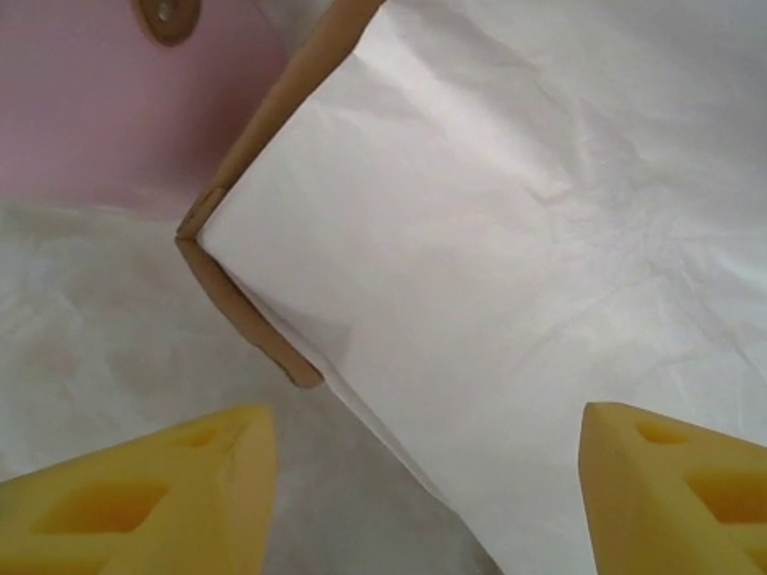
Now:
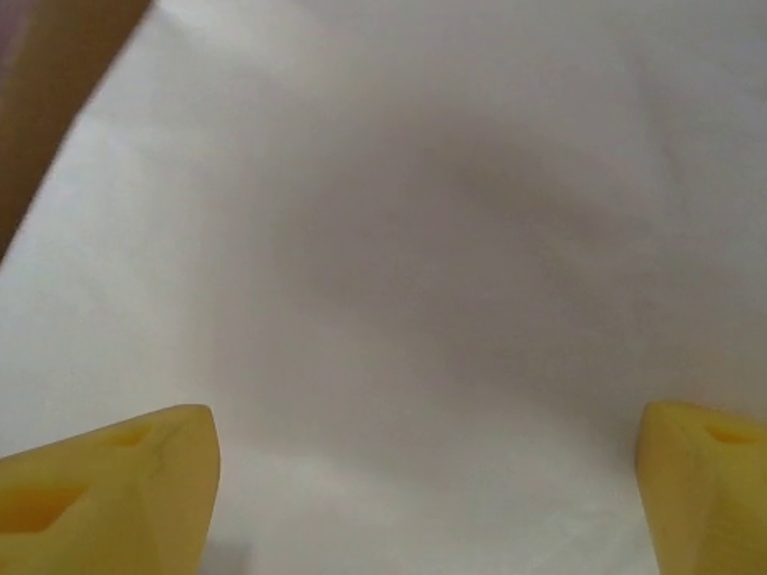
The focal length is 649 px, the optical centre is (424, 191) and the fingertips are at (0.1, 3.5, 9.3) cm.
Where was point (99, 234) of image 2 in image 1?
[305, 157]
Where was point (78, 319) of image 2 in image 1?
[284, 202]
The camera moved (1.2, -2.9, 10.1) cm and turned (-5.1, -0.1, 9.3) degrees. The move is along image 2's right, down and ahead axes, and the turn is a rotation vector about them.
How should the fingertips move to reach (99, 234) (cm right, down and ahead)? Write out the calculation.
Same point in image 1: (305, 157)
Lens distortion: small
Corrected for the turn = (305, 157) rotated by (5.1, 0.1, -9.3) degrees = (297, 119)
Disparity in x = 297 - 99 = 198 px
Pixels from centre = 297 - 424 = -127 px
Depth = (focal length * move right - pixels from centre * move ahead) / disparity = (649 * 1.2 - (-127) * 10.1) / 198 = (778.8 - (-1282.7)) / 198 = 2061.5 / 198 = 10.4 cm
Right of the camera = (x - centre x) * depth / focal length = (99 - 424) * 10.4 / 649 = -5.2 cm
Down from the camera = (y - centre y) * depth / focal length = (234 - 191) * 10.4 / 649 = 0.7 cm
From the fingertips = (right, down, depth) - fingertips = (-5.2, 0.7, 10.4) - (0.1, 3.5, 9.3) = (-5.3, -2.8, 1.1) cm
If I closed now, would that point be between the fingertips? no
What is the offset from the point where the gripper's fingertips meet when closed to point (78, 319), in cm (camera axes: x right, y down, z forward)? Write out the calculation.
Same point in image 1: (284, 202)
Lens distortion: small
Corrected for the turn = (284, 202) rotated by (5.1, 0.1, -9.3) degrees = (284, 167)
Disparity in x = 284 - 78 = 206 px
Pixels from centre = 284 - 424 = -140 px
Depth = (focal length * move right - pixels from centre * move ahead) / disparity = (649 * 1.2 - (-140) * 10.1) / 206 = (778.8 - (-1414)) / 206 = 2192.8 / 206 = 10.6 cm
Right of the camera = (x - centre x) * depth / focal length = (78 - 424) * 10.6 / 649 = -5.7 cm
Down from the camera = (y - centre y) * depth / focal length = (319 - 191) * 10.6 / 649 = 2.1 cm
From the fingertips = (right, down, depth) - fingertips = (-5.7, 2.1, 10.6) - (0.1, 3.5, 9.3) = (-5.8, -1.4, 1.3) cm
If I closed now, would that point be between the fingertips? no
